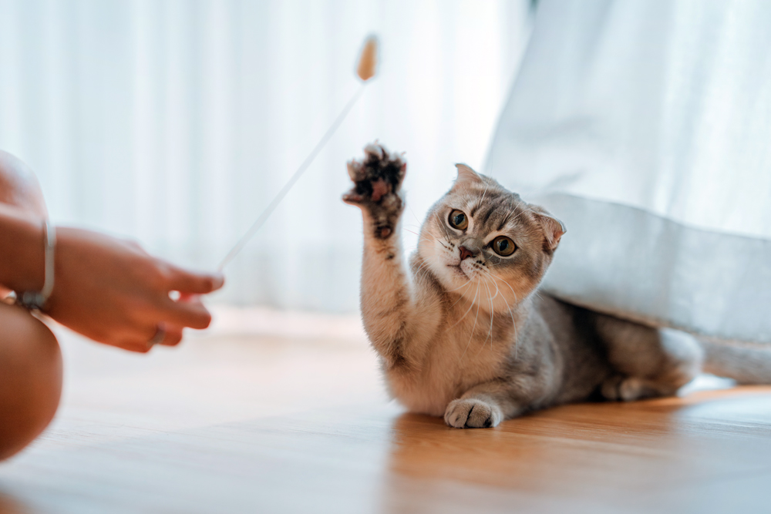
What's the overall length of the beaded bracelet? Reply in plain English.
Tip to tip, the beaded bracelet measures about 57 mm.
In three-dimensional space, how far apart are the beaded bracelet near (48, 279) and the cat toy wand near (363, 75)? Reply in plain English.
The vector from the beaded bracelet near (48, 279) to the cat toy wand near (363, 75) has a length of 330 mm.
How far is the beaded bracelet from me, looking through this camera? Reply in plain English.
The camera is separated from the beaded bracelet by 568 mm.
